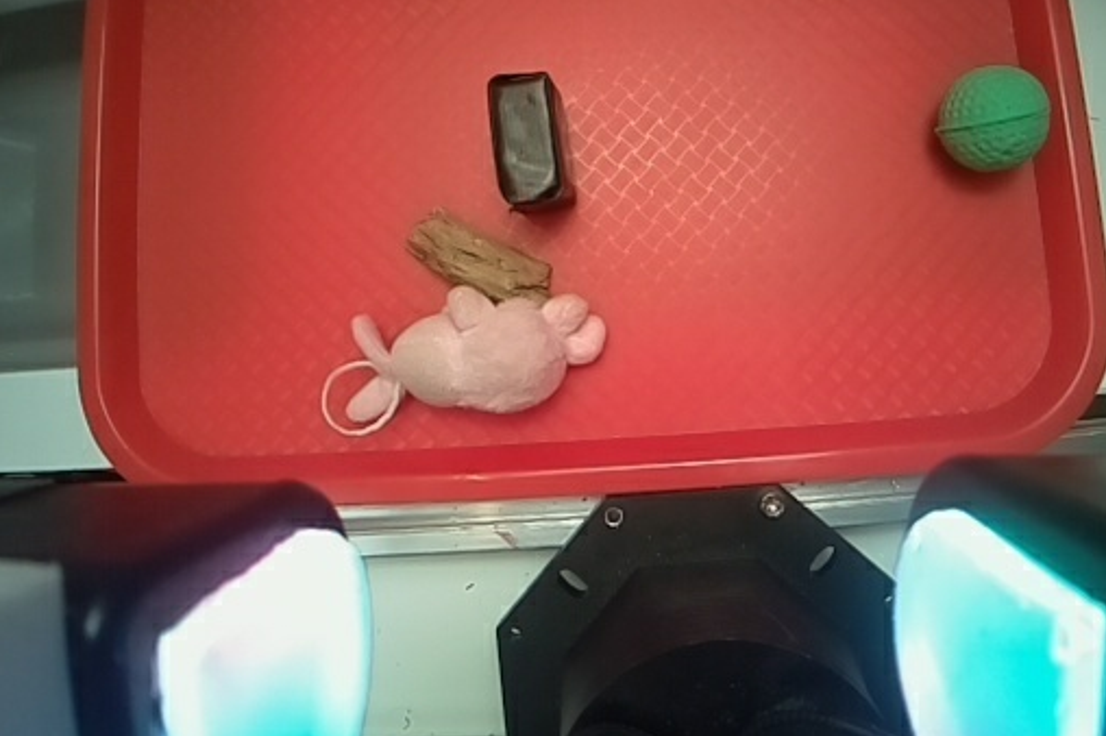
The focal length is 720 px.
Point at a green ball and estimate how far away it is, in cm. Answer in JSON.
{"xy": [993, 120], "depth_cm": 27.1}
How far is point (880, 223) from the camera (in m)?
0.296
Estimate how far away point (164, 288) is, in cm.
29.8
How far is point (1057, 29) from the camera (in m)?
0.286
